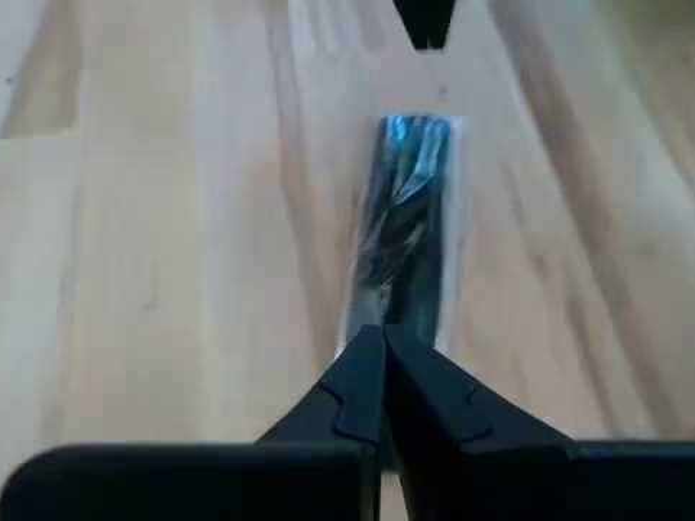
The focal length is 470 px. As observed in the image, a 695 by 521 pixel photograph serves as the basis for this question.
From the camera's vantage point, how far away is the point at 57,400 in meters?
0.14

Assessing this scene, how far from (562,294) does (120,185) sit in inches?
6.33

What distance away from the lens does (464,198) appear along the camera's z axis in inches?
6.51

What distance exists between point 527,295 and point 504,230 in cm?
2.4

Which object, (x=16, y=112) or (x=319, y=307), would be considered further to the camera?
(x=16, y=112)

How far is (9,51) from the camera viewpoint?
0.686 feet

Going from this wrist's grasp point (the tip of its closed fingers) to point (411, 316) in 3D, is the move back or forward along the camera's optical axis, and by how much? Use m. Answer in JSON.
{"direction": "forward", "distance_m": 0.035}

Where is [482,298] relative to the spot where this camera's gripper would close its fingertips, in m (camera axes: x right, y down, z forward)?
(0.034, -0.007, 0.040)

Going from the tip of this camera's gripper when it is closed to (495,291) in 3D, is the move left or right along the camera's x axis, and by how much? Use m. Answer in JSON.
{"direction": "right", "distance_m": 0.038}

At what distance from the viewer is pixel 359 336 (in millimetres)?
98

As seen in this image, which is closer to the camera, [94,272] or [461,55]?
[94,272]

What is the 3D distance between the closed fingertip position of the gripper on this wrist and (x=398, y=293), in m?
0.04

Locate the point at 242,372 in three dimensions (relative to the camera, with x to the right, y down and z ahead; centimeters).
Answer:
(-3.2, 3.4, 14.3)

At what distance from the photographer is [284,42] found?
0.20 metres

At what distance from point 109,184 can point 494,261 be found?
0.14 m

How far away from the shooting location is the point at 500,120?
179mm

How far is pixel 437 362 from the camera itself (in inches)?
3.28

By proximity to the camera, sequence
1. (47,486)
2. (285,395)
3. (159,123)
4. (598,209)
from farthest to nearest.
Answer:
1. (159,123)
2. (598,209)
3. (285,395)
4. (47,486)

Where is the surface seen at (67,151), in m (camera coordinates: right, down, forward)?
(-0.111, -0.043, 0.183)

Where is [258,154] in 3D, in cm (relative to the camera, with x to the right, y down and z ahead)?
(-3.4, -4.1, 17.8)

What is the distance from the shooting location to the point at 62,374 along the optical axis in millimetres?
145

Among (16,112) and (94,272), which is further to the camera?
(16,112)

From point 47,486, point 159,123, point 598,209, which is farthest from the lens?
point 159,123

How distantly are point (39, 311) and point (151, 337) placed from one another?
0.04 metres

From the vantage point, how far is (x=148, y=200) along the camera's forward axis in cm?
17.2

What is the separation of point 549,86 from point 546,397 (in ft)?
0.40

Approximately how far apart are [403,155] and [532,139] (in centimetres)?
4.9
